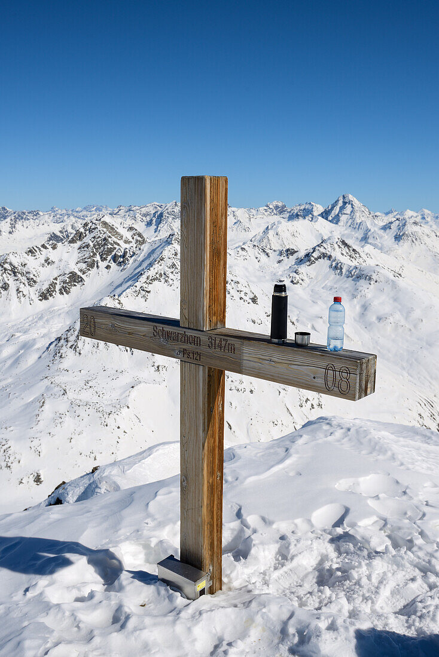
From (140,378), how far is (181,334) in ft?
111

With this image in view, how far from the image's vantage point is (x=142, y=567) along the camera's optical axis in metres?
5.53

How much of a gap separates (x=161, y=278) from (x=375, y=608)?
52.7 metres

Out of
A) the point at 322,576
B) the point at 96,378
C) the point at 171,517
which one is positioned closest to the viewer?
the point at 322,576

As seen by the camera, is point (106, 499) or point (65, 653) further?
point (106, 499)

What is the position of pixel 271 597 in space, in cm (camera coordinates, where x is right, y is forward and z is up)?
(52, 458, -266)

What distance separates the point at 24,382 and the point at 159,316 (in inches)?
1574

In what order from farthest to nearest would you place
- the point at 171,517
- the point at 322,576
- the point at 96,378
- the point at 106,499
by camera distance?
1. the point at 96,378
2. the point at 106,499
3. the point at 171,517
4. the point at 322,576

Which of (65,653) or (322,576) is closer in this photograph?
(65,653)

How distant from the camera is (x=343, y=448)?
873cm

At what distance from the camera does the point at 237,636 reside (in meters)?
4.12

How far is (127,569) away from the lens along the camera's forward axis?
17.7ft

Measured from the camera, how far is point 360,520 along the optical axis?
6.04m

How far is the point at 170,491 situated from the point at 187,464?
2.80 metres

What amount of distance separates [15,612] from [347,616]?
316cm

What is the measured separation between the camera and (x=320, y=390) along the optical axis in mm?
3734

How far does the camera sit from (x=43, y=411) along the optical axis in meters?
31.2

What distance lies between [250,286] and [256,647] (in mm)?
61308

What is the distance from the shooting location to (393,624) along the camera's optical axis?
4.27 metres

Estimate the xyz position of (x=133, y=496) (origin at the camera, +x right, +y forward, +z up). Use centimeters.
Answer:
(-137, 741, -269)

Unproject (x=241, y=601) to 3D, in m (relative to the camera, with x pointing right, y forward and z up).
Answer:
(0.22, 4.67, -2.76)

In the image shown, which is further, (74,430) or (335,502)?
(74,430)

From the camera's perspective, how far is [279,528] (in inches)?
237
